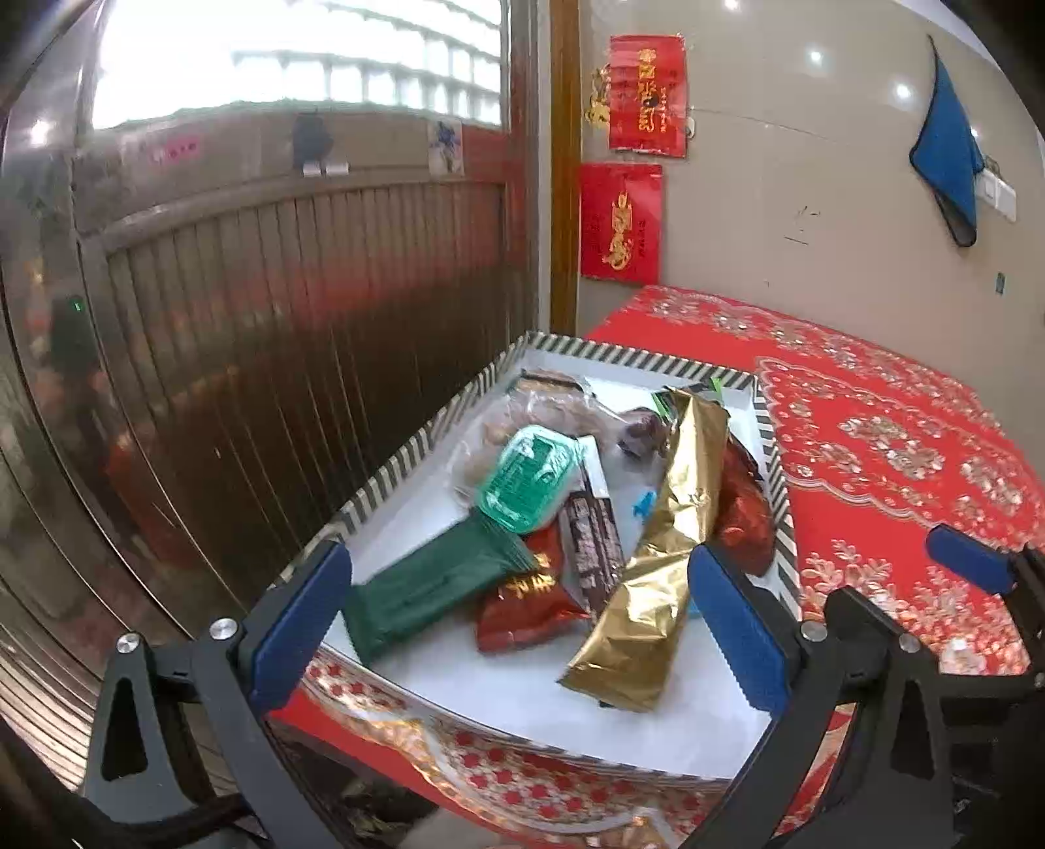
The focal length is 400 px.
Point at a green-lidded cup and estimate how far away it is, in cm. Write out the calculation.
Location: (530, 477)
Endpoints: (499, 526), (562, 434)
Size in the image = √((562 − 499)² + (526 − 434)²) = 112 px
True size ≈ 5.5 cm
Depth = focal length × true size / size in the image = 400 × 5.5 / 112 = 19.6 cm
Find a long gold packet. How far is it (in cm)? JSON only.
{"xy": [667, 556], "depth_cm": 15.8}
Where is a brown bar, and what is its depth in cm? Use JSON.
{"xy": [592, 543], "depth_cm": 17.9}
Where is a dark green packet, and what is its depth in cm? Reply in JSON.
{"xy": [425, 588], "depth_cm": 16.7}
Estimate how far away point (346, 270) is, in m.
0.383
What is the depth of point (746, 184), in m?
0.564
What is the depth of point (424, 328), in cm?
53.0
